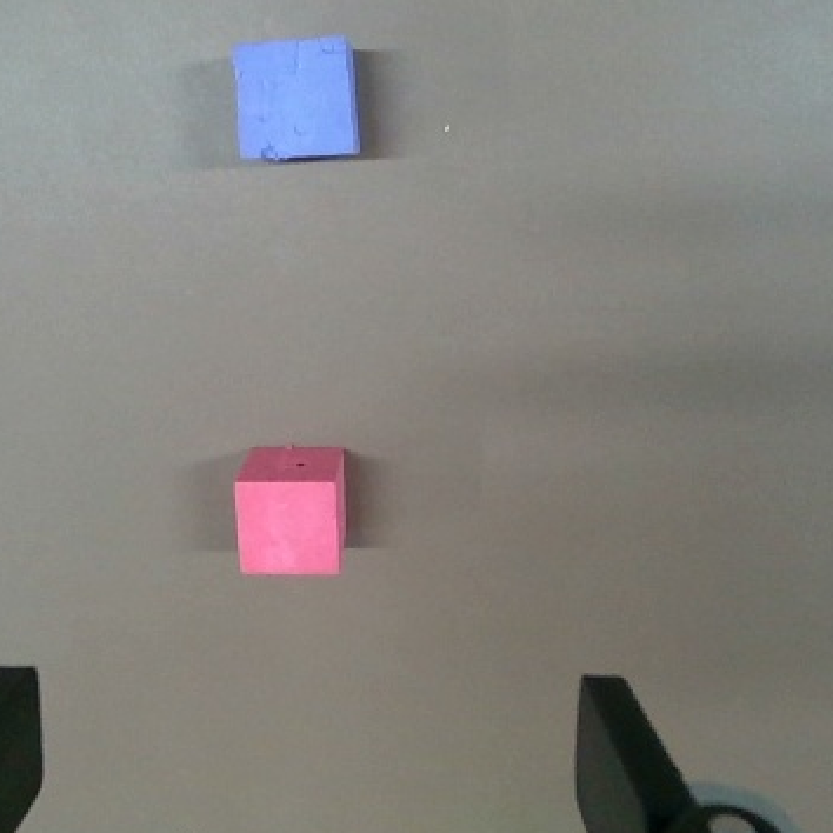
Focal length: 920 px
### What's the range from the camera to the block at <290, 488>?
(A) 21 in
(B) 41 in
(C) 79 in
A

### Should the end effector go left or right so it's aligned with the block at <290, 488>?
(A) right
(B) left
B

